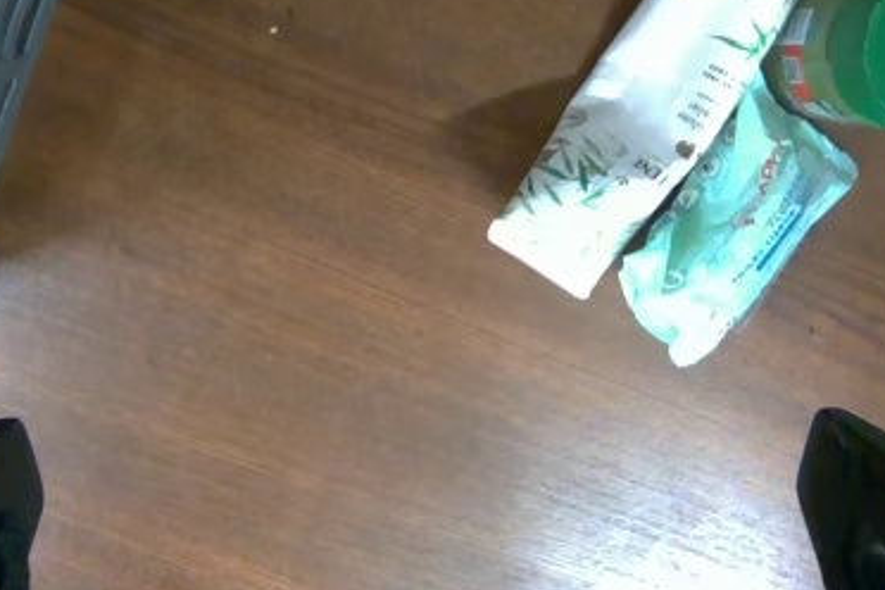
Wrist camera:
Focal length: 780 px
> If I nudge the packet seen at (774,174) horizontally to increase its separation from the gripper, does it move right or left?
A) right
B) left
A
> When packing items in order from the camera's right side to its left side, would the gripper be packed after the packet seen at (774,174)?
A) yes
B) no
A
